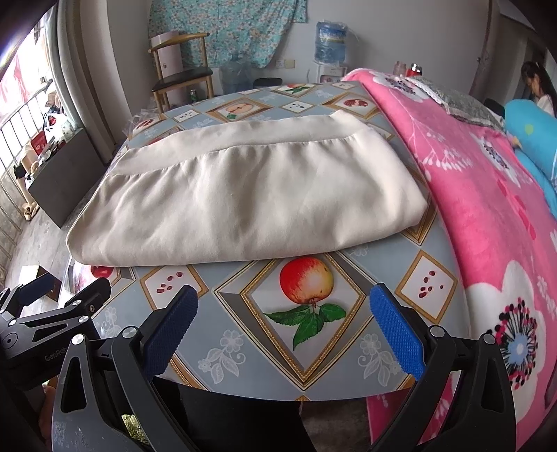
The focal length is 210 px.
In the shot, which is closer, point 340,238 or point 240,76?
point 340,238

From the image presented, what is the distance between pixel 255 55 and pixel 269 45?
0.157 meters

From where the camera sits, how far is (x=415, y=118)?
39.4 centimetres

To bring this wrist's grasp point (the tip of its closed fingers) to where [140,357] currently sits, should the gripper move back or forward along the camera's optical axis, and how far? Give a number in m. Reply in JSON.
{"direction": "back", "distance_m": 0.075}

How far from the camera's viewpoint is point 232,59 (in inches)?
51.22

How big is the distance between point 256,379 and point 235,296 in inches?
3.33

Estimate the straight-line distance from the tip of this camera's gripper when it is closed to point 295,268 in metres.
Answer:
0.092

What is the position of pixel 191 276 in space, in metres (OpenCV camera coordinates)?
(-0.100, 0.053, 0.212)

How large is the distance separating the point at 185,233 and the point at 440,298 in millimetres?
289

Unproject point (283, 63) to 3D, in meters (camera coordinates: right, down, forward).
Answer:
(-0.005, -1.427, 1.449)

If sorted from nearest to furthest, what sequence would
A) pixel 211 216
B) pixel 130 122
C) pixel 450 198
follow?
1. pixel 211 216
2. pixel 450 198
3. pixel 130 122

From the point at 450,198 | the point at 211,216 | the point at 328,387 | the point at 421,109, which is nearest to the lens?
the point at 328,387

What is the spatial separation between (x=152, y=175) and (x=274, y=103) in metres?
0.358

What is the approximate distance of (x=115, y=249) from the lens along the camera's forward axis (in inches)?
7.80

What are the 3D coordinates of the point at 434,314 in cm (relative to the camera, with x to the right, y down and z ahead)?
(16.1, 9.3, 17.3)

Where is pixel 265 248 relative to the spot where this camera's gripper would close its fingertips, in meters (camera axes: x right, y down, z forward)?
(-0.020, -0.016, 0.081)

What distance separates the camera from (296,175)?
0.256 meters

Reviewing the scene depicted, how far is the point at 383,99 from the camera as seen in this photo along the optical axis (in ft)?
1.544

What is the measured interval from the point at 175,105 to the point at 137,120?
379 mm

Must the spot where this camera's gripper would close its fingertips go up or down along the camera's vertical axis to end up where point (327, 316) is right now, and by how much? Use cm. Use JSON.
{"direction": "down", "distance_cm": 4.7}

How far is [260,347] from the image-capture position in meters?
0.172

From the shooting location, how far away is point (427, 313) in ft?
0.575

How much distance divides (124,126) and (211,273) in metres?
1.727

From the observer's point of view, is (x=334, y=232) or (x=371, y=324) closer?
(x=371, y=324)

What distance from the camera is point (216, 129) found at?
0.311 meters

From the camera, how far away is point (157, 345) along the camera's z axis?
64 mm

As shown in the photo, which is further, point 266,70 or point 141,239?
point 266,70
